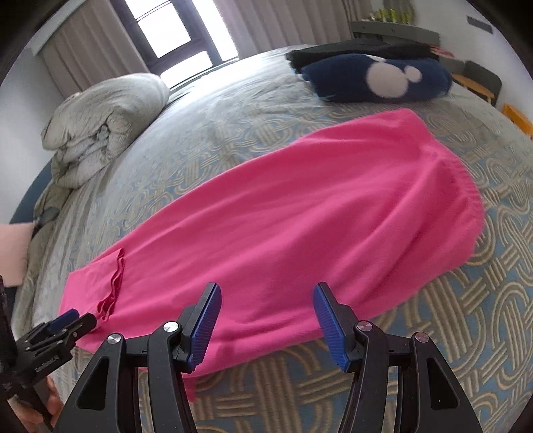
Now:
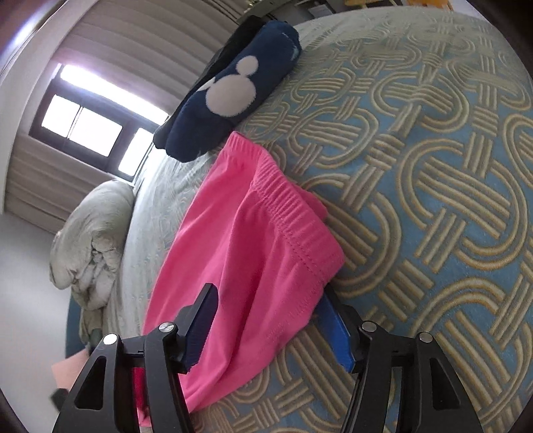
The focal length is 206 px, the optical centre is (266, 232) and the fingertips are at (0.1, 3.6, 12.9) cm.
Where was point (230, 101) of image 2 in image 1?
[384, 84]
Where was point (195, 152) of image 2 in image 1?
[328, 93]
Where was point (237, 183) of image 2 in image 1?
[391, 142]
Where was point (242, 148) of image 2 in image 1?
[416, 125]
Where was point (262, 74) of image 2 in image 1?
[416, 87]
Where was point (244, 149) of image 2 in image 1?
[417, 126]
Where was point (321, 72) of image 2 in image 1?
[453, 121]
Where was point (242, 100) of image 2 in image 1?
[391, 91]
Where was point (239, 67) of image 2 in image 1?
[407, 70]
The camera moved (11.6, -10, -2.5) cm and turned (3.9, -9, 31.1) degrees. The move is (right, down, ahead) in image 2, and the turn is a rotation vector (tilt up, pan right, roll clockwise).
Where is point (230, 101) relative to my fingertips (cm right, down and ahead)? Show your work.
In image 1: (384, 84)
Lens distortion: too large to triangulate
Estimated depth ≈ 22.4 cm
Right of the camera ≈ -4.6 cm
Down from the camera ≈ -16.9 cm
From the fingertips = (right, down, depth) - fingertips = (-4.6, -16.9, 22.4) - (0.1, 3.6, 12.9) = (-4.7, -20.5, 9.5) cm
Between the fingers? no
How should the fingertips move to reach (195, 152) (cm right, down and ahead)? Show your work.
In image 1: (328, 93)
Lens distortion: significant, but it mostly cancels in the depth
With the camera's turn undone = (328, 93) rotated by (-3.9, 9, -31.1) degrees = (282, 88)
Disparity in x = 282 - 195 = 87 px
Pixels from centre = 282 - 266 = 16 px
Depth = (focal length × move right - pixels from centre × move ahead) / disparity = (206 × 11.6 - 16 × (-2.5)) / 87 = (2389.6 - (-40)) / 87 = 2429.6 / 87 = 27.9 cm
Right of the camera ≈ -10.5 cm
Down from the camera ≈ -12.0 cm
From the fingertips = (right, down, depth) - fingertips = (-10.5, -12.0, 27.9) - (0.1, 3.6, 12.9) = (-10.6, -15.6, 15.0) cm
Between the fingers? no
